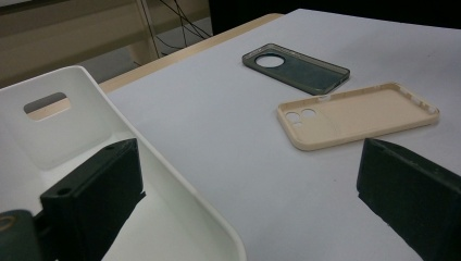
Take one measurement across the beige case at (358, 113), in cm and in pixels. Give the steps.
Actual size ≈ 17.5 cm
Edge pixels: (283, 129), (423, 101)
Apparent size = √((423 − 283)² + (129 − 101)²) = 143 px
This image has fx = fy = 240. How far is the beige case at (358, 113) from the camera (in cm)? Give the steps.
Distance from the camera = focal length × actual size ÷ apparent size = 240 × 17.5 ÷ 143 = 29.4 cm
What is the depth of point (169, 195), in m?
0.189
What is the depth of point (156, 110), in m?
0.341
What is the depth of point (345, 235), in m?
0.184
